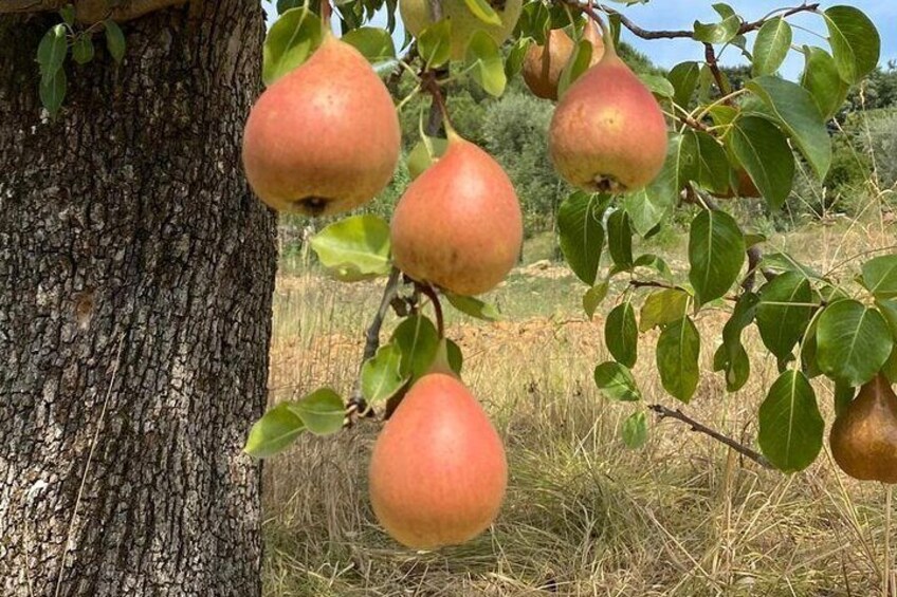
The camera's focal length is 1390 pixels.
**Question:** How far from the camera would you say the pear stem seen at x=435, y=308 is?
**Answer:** about 61.8 cm

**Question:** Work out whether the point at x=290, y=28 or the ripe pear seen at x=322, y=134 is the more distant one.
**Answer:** the point at x=290, y=28

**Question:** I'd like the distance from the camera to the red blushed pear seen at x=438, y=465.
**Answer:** about 57.4 cm

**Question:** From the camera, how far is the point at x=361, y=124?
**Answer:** about 56.4 cm

